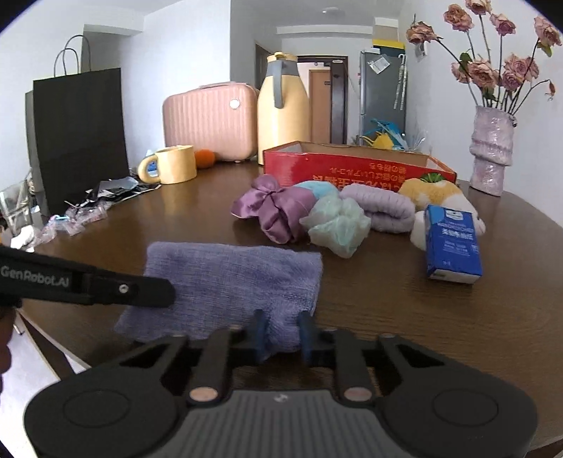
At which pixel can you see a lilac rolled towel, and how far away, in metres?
(381, 208), 0.297 metres

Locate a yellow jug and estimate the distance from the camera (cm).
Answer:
(282,106), 60.2 cm

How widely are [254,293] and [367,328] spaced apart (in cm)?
8.1

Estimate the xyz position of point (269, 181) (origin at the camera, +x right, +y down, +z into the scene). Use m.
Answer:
(-0.015, -0.058, 0.321)

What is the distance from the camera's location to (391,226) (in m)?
0.298

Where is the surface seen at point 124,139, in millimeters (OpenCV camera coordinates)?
(-409, -246, 577)

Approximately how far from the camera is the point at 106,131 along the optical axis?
52.1 cm

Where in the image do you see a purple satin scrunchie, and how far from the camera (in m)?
(274, 208), 0.271 m

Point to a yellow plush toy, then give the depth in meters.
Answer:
(434, 192), 0.325 meters

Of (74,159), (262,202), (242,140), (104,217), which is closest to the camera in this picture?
(262,202)

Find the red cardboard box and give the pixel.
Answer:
(352, 166)

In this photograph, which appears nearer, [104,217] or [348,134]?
[104,217]

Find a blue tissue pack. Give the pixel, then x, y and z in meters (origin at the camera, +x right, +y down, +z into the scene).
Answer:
(451, 244), at (0.155, 0.010, 0.204)

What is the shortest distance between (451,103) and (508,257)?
1553 millimetres

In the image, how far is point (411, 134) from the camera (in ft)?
8.040

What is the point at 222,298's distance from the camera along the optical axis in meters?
0.157

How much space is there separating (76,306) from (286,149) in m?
0.481

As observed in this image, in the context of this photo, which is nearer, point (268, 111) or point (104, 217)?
point (104, 217)

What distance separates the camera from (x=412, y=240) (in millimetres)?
279

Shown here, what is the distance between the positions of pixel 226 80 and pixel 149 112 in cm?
119.8

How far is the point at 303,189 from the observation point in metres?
0.292

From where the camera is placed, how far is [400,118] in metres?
2.743

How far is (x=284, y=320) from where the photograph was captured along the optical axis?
0.147 m
